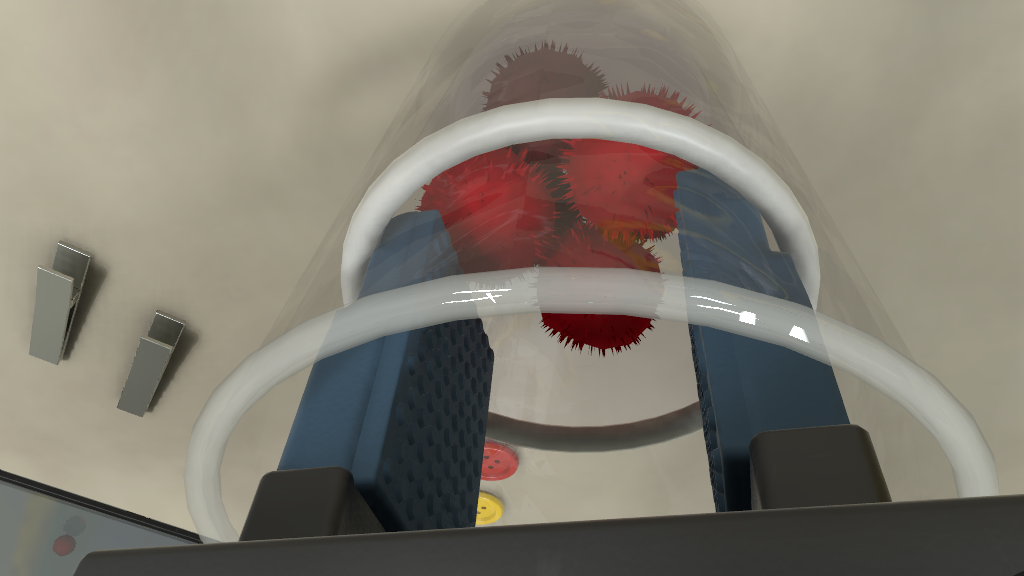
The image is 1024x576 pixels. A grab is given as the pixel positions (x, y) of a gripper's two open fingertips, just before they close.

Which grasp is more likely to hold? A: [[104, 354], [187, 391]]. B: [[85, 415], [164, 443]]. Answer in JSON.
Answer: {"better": "A", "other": "misses"}

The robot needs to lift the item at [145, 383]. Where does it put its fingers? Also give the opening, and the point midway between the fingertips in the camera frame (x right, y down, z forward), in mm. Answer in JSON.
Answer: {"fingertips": [[98, 349], [198, 387]], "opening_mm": 32, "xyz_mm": [-117, 26, 239]}

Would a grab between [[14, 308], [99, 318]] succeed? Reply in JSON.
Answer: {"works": false, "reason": "slips"}

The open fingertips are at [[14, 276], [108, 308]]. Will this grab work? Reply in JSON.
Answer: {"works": true}

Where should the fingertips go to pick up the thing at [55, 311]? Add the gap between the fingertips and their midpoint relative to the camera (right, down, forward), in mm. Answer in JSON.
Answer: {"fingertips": [[1, 286], [112, 331]], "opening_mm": 32, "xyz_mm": [-136, 6, 222]}

